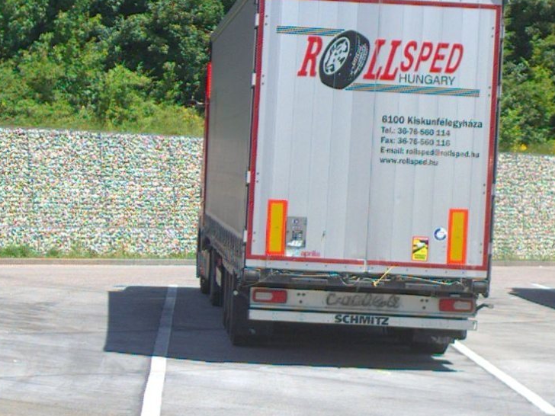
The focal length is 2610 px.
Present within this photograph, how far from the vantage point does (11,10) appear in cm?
5653

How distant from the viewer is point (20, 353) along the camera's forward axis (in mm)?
26473

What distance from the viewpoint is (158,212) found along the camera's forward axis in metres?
55.2

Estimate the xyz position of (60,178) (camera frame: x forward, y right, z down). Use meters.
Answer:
(53.21, -4.42, -0.59)

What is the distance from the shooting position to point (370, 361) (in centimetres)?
2756

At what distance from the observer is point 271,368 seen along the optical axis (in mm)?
25965

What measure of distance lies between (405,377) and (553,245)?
39364 millimetres

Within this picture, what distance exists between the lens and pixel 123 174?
179 feet

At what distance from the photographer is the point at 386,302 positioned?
26956 millimetres

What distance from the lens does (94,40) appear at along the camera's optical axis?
5725 centimetres

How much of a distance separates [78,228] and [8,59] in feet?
15.4

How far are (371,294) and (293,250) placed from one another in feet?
3.13

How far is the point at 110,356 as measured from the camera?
26.8 m

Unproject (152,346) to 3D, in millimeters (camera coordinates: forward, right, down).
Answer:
(28548, -1363, 1506)

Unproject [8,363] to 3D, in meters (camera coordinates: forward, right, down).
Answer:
(25.29, -2.62, 1.50)
